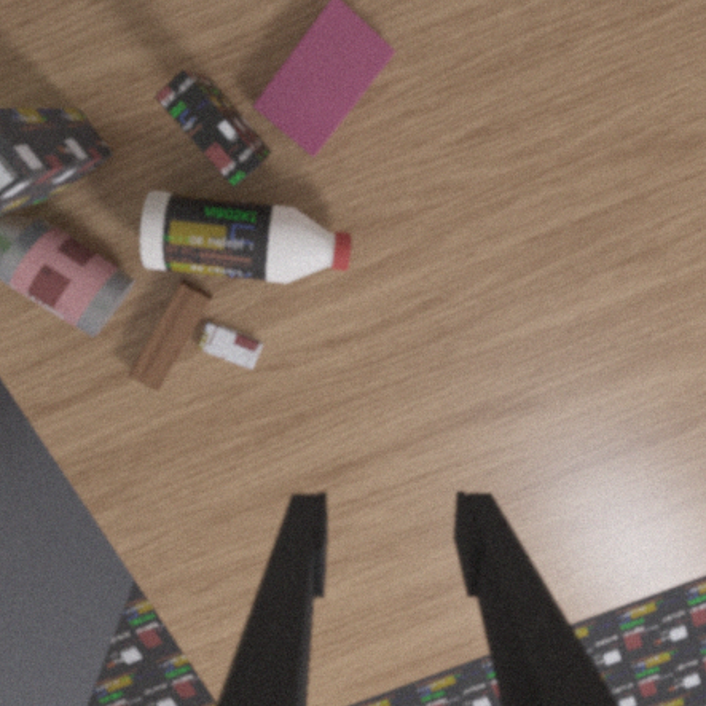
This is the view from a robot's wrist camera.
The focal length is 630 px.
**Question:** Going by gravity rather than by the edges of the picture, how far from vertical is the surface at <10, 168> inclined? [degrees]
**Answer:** 90 degrees.

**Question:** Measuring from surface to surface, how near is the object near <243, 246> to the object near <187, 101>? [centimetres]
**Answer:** 2.0 cm.

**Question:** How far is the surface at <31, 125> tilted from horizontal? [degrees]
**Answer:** 90 degrees.

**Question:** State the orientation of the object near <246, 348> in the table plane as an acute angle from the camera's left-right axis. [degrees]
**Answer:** 24 degrees.

